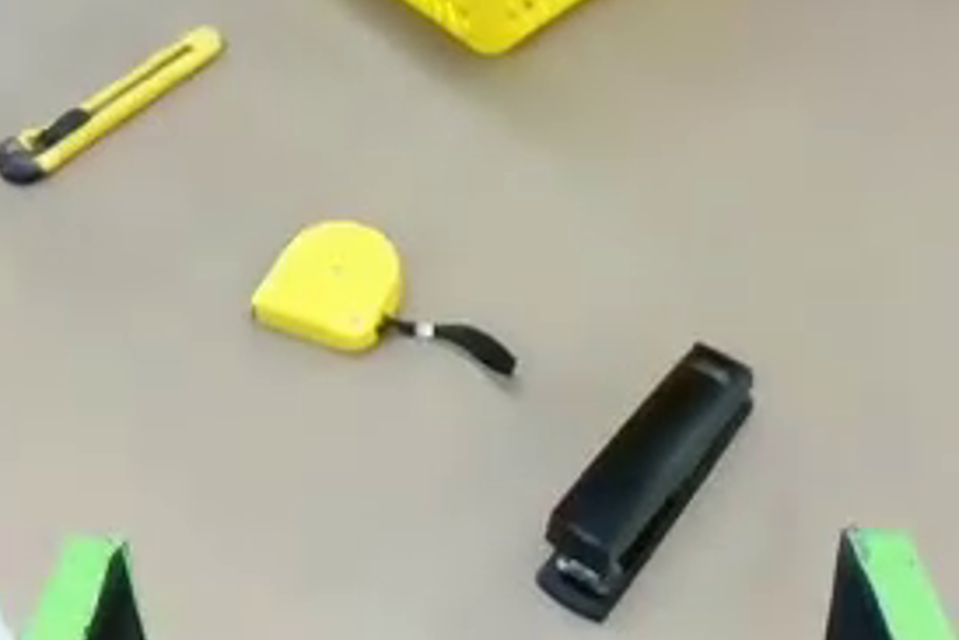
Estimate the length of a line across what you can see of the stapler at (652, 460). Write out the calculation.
Physical size: about 12.0 cm
Edge pixels: (554, 600), (726, 358)
Size in pixels = sqrt((726 - 554)^2 + (600 - 358)^2) = 297 px
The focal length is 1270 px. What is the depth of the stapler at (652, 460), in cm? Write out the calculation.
Distance = focal length * physical size / size in pixels = 1270 * 12.0 / 297 = 51.3 cm
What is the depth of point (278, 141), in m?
0.663
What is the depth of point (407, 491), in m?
0.526
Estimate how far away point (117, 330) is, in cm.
59.3
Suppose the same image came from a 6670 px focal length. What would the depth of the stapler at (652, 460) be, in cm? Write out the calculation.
Distance = focal length * physical size / size in pixels = 6670 * 12.0 / 297 = 269.5 cm
